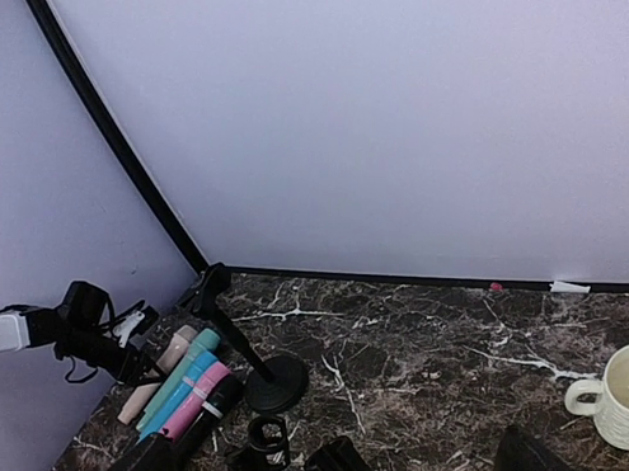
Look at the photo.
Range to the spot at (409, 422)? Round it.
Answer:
about 21 inches
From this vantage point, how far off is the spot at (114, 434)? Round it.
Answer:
about 28 inches
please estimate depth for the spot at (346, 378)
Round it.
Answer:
about 25 inches
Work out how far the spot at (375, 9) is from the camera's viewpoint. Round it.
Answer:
about 19 inches
